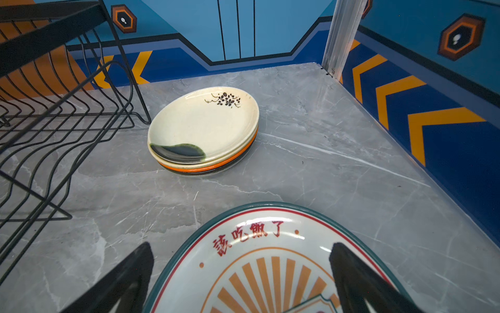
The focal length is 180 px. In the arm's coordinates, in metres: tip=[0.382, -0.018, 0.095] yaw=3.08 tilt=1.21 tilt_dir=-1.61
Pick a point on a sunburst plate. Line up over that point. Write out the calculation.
Sunburst plate: at (270, 270)
Going straight down, the gripper lands at: (246, 273)
Offset right in the picture ≈ 0.018 m
Offset up in the picture ≈ 0.001 m
Picture right, in the arm's axes = (cos(yaw), sin(yaw)) = (cos(3.08), sin(3.08)) = (-0.998, 0.062)
Picture up, in the arm's axes = (-sin(yaw), cos(yaw)) = (-0.062, -0.998)
Move = offset right × picture right + offset up × picture up = 0.018 × (-0.998, 0.062) + 0.001 × (-0.062, -0.998) = (-0.018, 0.000) m
Goal = tip + move = (0.382, -0.018) + (-0.018, 0.000) = (0.364, -0.018) m
Length of the move = √((-0.018)² + 0.000²) = 0.018 m
Already lined up (within 0.02 m)? 0.018 < 0.02, so yes
